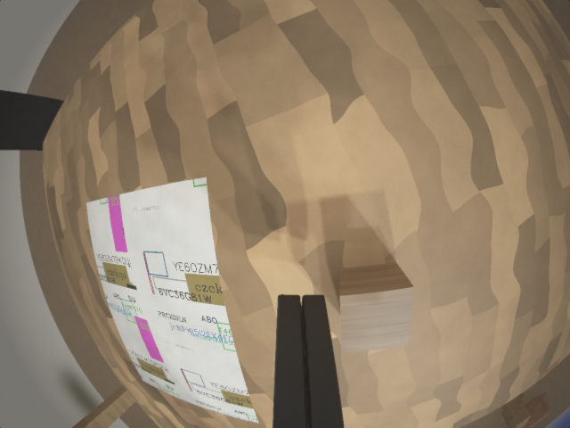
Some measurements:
What's the distance to the block at <375, 307> from the camera position? Roughly is fine.

Approximately 104 millimetres

How far is the point at <184, 131> from where the picture was taken? Roughly is fine.

Approximately 161 millimetres

What's the as-the-crow-flies distance from the block at <375, 307> to the point at <461, 258>? Roughly is fine.

Approximately 86 millimetres

The point at <109, 107> or the point at <504, 107>: which one is farther away from the camera?

The point at <109, 107>

Depth of the point at <320, 244> from the viewer? Roughly is fine.

Approximately 147 millimetres

What's the camera depth reading for the point at <354, 58>? Roughly is fine.

Approximately 125 millimetres

